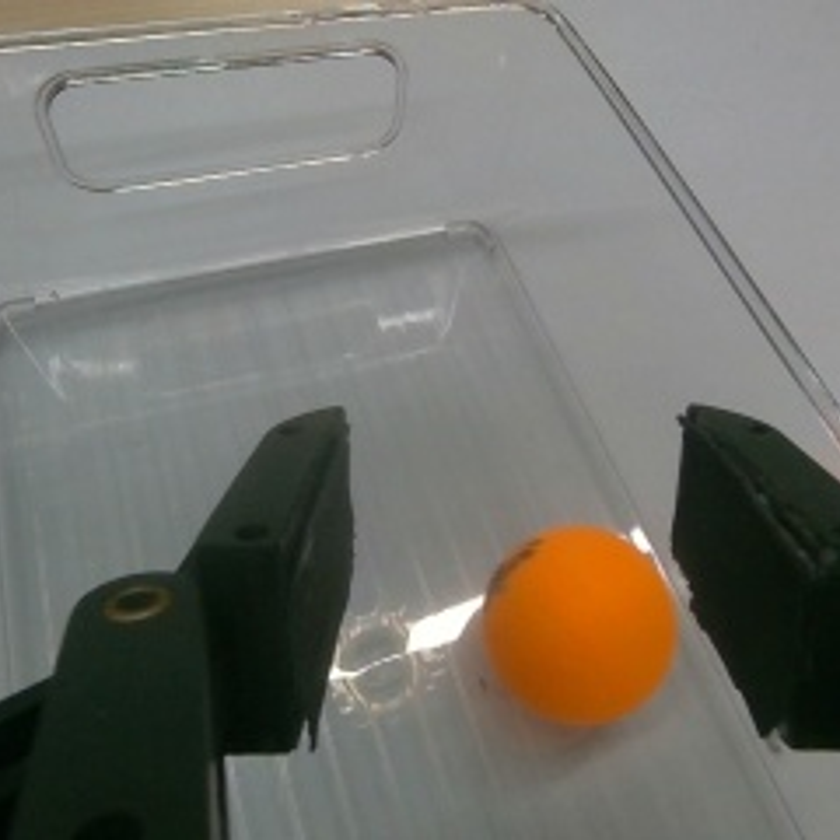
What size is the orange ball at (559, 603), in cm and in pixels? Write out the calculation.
True size ≈ 4.0 cm
Opposite edges: (511, 555), (650, 694)
Size in the image = √((650 - 511)² + (694 - 555)²) = 197 px
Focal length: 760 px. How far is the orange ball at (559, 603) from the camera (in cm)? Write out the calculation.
Depth = focal length × true size / size in the image = 760 × 4.0 / 197 = 15.4 cm
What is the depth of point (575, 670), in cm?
15.2
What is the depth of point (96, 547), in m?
0.182
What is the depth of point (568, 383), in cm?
22.3
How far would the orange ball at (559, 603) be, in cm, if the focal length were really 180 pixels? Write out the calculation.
Depth = focal length × true size / size in the image = 180 × 4.0 / 197 = 3.7 cm
